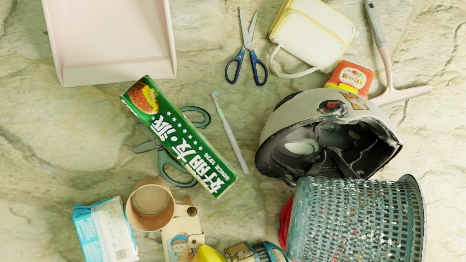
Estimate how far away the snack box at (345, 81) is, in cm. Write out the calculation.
Edge pixels: (324, 85), (368, 97)
Real span across the view ≈ 9.8 cm
Span in pixels = √((368 − 324)² + (97 − 85)²) = 46 px
Focal length ≈ 330 px
Depth = focal length × real span / span in pixels = 330 × 9.8 / 46 = 70.3 cm
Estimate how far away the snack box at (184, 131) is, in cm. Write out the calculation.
Edge pixels: (132, 85), (227, 189)
Real span across the view ≈ 25.9 cm
Span in pixels = √((227 − 132)² + (189 − 85)²) = 141 px
Depth = focal length × real span / span in pixels = 330 × 25.9 / 141 = 60.6 cm
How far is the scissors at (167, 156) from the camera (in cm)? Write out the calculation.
Edge pixels: (184, 106), (183, 188)
Real span across the view ≈ 16.5 cm
Span in pixels = √((184 − 183)² + (188 − 106)²) = 82 px
Depth = focal length × real span / span in pixels = 330 × 16.5 / 82 = 66.4 cm
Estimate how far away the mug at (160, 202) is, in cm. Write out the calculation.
Edge pixels: (125, 209), (197, 209)
Real span across the view ≈ 13.6 cm
Span in pixels = 197 − 125 = 72 px
Depth = focal length × real span / span in pixels = 330 × 13.6 / 72 = 62.3 cm
